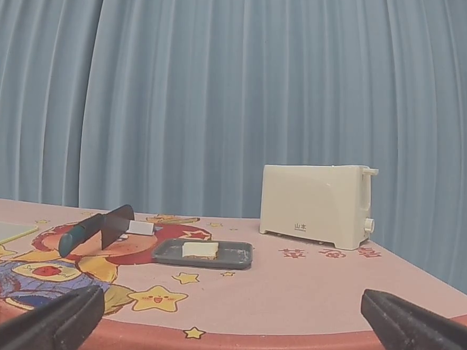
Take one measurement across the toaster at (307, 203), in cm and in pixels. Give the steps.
Physical span: about 23.3 cm
Opposite edges: (261, 201), (370, 208)
Span in the image = sqrt((370 - 261)^2 + (208 - 201)^2) = 109 px
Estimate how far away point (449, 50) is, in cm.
127.0
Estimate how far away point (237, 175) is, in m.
1.282
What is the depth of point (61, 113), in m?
1.324
